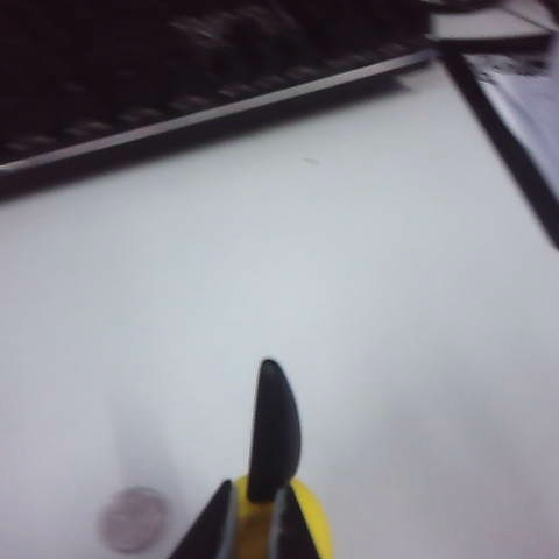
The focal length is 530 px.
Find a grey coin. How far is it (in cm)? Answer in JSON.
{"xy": [133, 518], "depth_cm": 16.1}
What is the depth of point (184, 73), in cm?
24.8
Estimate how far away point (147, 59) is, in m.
0.25
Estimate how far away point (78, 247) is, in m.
0.22
